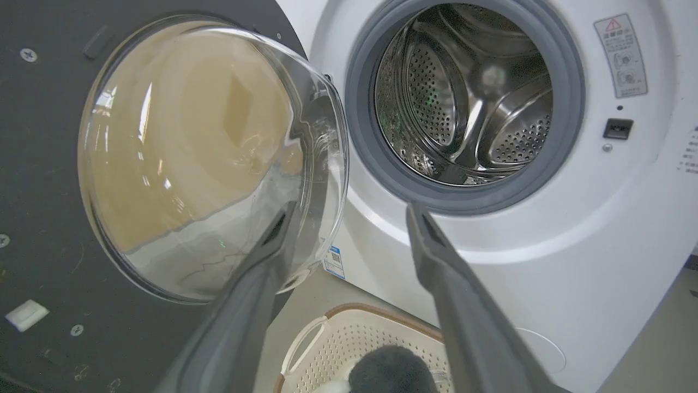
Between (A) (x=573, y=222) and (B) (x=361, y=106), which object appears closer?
(A) (x=573, y=222)

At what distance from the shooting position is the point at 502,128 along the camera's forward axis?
0.677 metres

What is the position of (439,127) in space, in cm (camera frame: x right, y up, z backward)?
(26.5, 19.2, -78.1)

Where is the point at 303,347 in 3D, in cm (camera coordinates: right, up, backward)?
(-7.7, -26.3, -45.2)

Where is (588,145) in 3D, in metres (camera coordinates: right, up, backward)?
(0.273, 0.055, -0.296)

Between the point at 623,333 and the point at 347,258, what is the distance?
496mm

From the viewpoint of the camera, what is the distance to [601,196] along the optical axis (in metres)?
0.307

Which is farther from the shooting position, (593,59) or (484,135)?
(484,135)

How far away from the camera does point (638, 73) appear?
0.244 metres

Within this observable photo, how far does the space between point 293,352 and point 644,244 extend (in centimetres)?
48.9

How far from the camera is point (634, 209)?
0.918ft

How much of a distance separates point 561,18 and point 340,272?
2.130 feet

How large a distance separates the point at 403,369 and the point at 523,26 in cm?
49.1

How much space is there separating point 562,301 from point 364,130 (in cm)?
41.0

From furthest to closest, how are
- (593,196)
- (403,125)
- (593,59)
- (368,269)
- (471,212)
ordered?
1. (403,125)
2. (368,269)
3. (471,212)
4. (593,196)
5. (593,59)

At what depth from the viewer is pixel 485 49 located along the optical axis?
62.6cm

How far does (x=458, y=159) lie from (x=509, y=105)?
0.194 meters

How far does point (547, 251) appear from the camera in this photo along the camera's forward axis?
36.1 cm

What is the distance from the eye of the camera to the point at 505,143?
0.689 meters

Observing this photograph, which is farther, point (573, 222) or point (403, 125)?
point (403, 125)

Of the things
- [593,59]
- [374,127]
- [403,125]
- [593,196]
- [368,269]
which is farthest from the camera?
[403,125]

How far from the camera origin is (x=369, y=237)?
574 mm

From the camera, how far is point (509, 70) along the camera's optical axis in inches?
24.31
